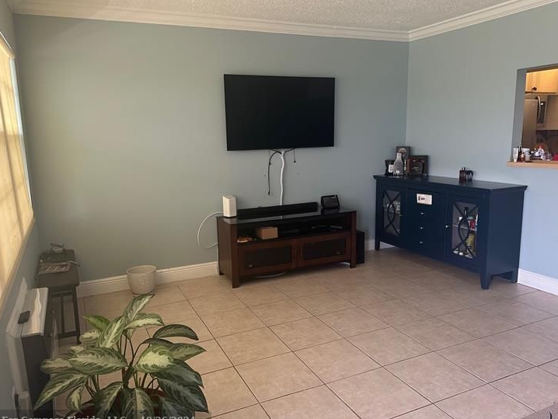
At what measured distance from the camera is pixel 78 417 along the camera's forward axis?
58.0 inches

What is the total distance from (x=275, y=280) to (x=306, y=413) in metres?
1.95

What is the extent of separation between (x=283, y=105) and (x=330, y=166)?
87cm

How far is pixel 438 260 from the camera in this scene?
403 cm

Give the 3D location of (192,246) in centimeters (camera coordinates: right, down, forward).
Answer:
(-83, 36, 403)

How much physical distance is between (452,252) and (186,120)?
8.90 ft

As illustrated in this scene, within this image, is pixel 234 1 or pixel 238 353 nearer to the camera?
pixel 238 353

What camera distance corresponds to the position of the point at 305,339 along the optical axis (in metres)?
2.83

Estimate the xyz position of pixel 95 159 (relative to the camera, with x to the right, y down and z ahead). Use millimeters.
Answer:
(-1570, -425, 3554)

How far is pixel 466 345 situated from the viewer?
2.72 meters

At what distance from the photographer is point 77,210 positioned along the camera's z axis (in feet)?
11.6

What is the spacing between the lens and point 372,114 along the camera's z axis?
468cm

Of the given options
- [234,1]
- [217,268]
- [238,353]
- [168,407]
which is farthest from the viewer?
[217,268]

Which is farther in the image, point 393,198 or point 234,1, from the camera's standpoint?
point 393,198

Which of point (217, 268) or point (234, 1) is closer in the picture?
point (234, 1)

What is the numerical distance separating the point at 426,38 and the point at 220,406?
4.15m

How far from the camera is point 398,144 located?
192 inches

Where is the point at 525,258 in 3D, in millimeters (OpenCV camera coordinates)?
(2153, 427, 3723)

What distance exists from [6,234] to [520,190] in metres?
3.75

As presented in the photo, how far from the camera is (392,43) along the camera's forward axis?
15.2 feet

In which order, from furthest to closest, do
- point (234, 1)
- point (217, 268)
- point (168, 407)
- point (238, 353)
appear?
1. point (217, 268)
2. point (234, 1)
3. point (238, 353)
4. point (168, 407)

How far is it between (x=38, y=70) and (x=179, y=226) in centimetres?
172

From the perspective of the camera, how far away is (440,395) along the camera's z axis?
221cm
